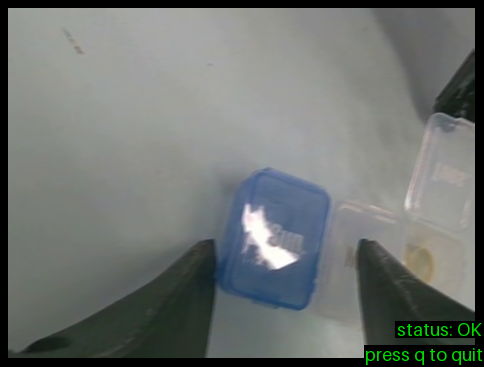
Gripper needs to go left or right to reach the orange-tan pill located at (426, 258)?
right
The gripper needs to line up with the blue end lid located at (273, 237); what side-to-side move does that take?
left by 0.3 centimeters
